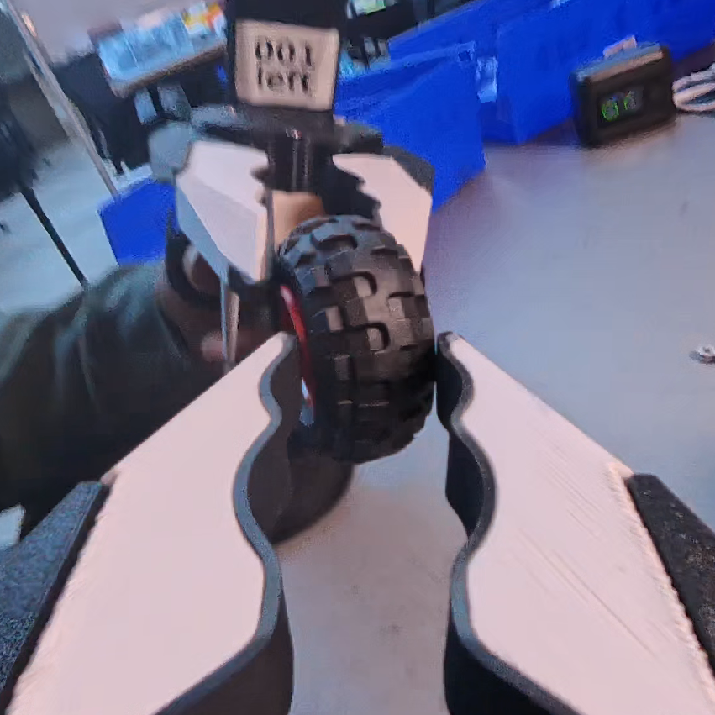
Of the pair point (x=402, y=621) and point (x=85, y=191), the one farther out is point (x=85, y=191).
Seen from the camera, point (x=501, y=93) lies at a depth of 64.0cm.
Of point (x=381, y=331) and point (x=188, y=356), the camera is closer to point (x=381, y=331).
